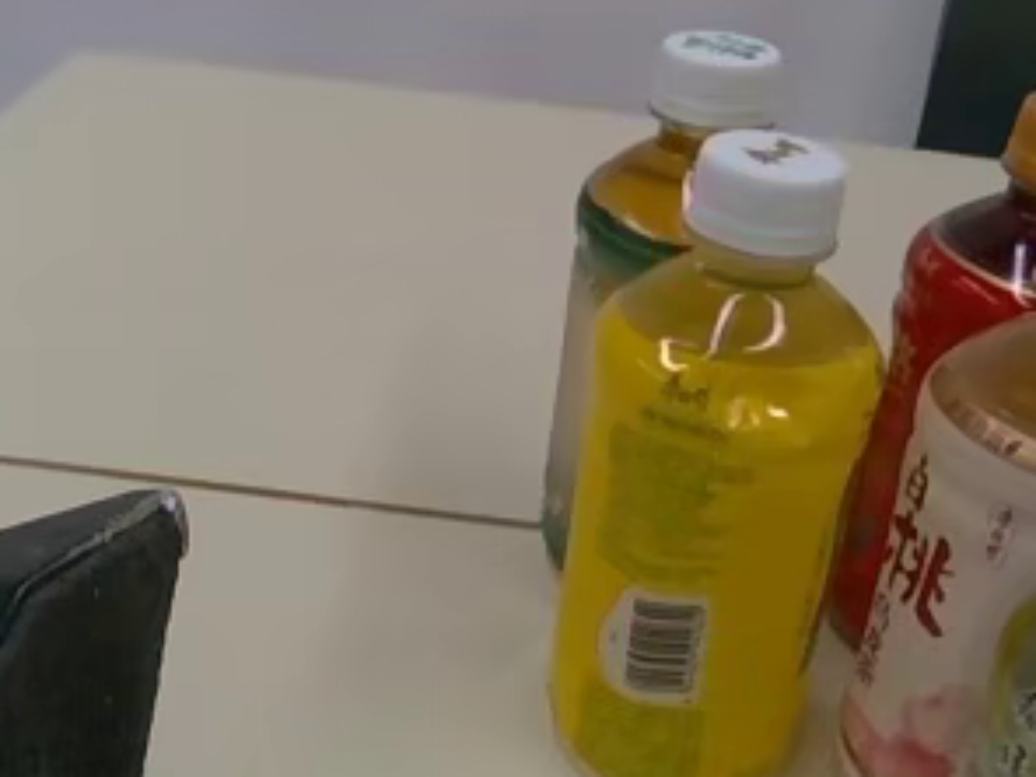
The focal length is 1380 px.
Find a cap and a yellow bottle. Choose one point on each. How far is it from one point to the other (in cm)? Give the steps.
Cap: pixel (768, 190), depth ~ 25.4 cm
Yellow bottle: pixel (736, 369), depth ~ 26.3 cm
Offset across the image ~ 3.3 cm
Depth offset = 26.3 - 25.4 = 0.9 cm
Straight-line distance = sqrt(offset across the image**2 + depth offset**2) = sqrt(3.3**2 + 0.9**2) = 3.4 cm
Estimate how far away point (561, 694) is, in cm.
32.0
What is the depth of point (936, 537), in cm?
27.0
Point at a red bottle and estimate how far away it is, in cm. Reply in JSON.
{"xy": [971, 264], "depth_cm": 31.7}
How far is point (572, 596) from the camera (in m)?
0.310
